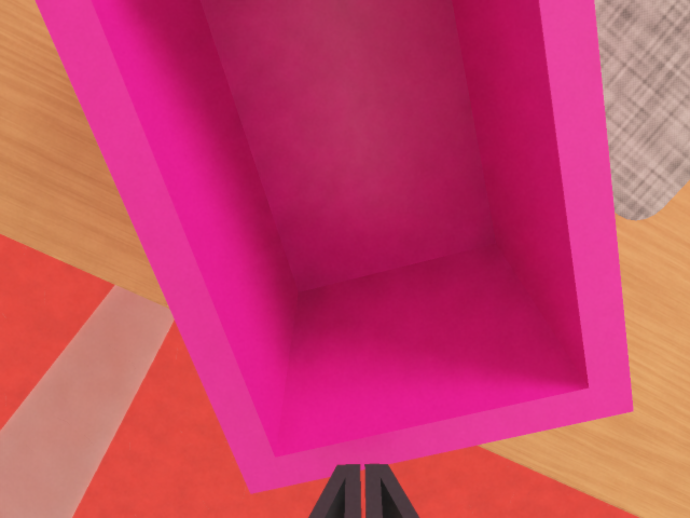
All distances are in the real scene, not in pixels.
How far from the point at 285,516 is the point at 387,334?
4.708 ft

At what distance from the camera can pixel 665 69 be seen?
6.38 inches

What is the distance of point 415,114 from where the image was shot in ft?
0.536

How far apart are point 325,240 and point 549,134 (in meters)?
0.091

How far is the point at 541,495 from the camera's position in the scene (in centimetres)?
142.3

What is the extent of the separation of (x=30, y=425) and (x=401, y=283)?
18.10 inches

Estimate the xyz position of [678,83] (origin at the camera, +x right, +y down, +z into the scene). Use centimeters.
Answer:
(9.1, -4.8, 16.4)

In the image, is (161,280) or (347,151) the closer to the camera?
(161,280)

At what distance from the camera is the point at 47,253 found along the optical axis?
183 millimetres

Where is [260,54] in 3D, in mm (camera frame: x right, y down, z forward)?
(-22, -53, 157)

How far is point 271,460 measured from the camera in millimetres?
118

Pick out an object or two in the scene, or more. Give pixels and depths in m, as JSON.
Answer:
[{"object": "bin", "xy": [367, 215], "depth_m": 0.175}]

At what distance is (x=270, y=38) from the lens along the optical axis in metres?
0.155

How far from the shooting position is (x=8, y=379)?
50.43 inches

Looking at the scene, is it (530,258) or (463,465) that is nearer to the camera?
(530,258)

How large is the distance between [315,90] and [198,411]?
1259mm

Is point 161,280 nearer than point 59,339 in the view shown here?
Yes

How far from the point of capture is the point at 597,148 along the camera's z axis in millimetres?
94
